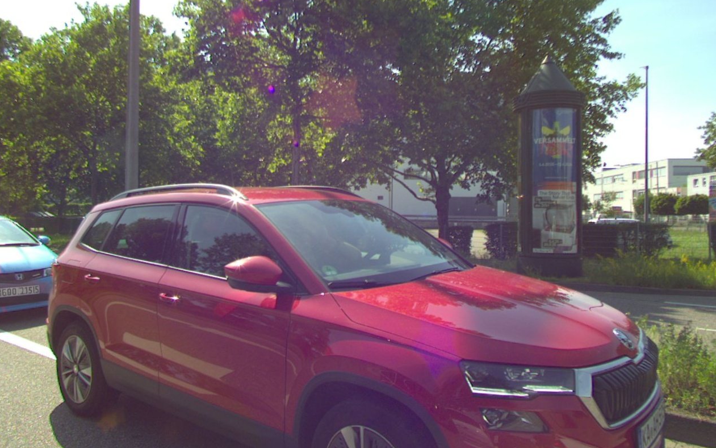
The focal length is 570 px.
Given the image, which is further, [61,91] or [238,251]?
[61,91]

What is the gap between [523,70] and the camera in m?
20.0

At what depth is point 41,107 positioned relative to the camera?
23.7 metres

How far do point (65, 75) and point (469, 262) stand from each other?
2650cm

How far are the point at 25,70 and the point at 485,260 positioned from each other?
29802mm

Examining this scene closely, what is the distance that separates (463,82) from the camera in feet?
67.8

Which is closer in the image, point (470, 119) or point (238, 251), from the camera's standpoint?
point (238, 251)

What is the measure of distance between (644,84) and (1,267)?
2567 centimetres

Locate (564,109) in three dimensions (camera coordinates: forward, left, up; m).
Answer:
(13.76, -4.88, 2.66)

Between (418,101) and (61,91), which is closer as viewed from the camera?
(418,101)

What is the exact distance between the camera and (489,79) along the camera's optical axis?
22.9 meters

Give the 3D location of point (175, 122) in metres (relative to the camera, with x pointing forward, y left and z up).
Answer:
(27.57, 9.14, 4.94)

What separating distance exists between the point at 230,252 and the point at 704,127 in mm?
85154

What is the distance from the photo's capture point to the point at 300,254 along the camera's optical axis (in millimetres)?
3975

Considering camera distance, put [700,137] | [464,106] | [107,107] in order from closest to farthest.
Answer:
1. [464,106]
2. [107,107]
3. [700,137]

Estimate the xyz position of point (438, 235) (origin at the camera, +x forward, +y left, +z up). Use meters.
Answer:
(3.76, -0.52, -0.07)

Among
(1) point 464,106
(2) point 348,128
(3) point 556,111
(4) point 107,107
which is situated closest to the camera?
(3) point 556,111

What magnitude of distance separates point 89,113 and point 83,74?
10.7 ft

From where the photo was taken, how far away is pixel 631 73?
25596 mm

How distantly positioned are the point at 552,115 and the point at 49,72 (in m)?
22.8

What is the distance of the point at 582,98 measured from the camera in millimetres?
13857

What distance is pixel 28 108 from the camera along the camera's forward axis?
23751 millimetres

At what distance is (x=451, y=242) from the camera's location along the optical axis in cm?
384
